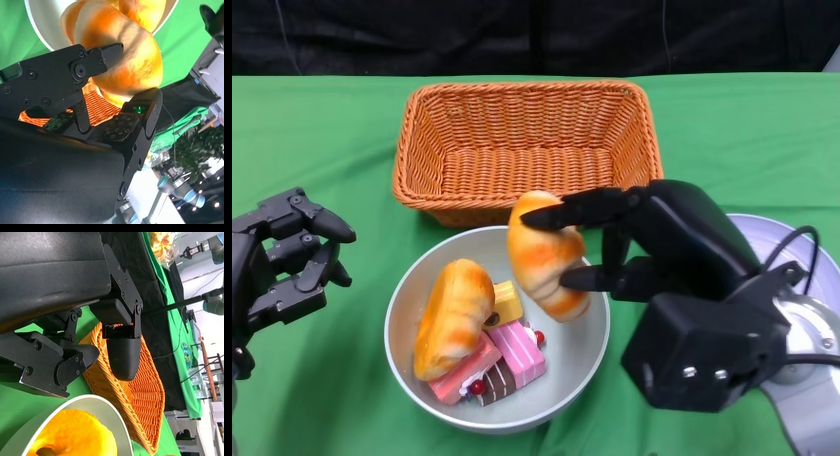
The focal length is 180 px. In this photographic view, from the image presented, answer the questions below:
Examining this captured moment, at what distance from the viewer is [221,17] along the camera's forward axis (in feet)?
0.880

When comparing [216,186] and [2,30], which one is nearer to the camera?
[2,30]

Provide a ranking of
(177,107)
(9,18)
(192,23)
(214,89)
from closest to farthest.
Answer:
(9,18), (192,23), (177,107), (214,89)

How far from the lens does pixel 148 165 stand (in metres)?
0.948

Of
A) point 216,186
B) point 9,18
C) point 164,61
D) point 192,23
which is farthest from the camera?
point 216,186

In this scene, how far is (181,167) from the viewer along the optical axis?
380.7 cm

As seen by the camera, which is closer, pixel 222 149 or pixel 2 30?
pixel 2 30

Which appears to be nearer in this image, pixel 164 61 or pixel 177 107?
pixel 164 61

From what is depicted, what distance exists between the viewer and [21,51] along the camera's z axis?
30.3 centimetres

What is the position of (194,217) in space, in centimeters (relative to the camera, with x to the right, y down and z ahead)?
(205.1, 262.8, 428.4)

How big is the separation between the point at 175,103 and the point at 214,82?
5.584ft

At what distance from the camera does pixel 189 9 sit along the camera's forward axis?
0.405 metres

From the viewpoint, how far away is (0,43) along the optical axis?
27.9 centimetres

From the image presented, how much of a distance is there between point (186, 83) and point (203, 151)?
3.416m

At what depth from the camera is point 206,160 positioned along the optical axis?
385.7 centimetres

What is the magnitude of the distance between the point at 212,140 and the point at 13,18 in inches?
177.03

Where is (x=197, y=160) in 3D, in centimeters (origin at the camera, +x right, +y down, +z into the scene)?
(187.4, 107.6, 382.0)

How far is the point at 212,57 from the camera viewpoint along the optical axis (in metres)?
2.201

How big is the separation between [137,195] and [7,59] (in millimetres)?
1678

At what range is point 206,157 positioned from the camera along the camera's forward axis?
3.858 meters

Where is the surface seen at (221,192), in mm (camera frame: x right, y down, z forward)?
(2875, 2124, 4481)

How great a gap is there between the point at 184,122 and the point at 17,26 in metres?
0.941

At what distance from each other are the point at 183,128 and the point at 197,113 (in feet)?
0.420
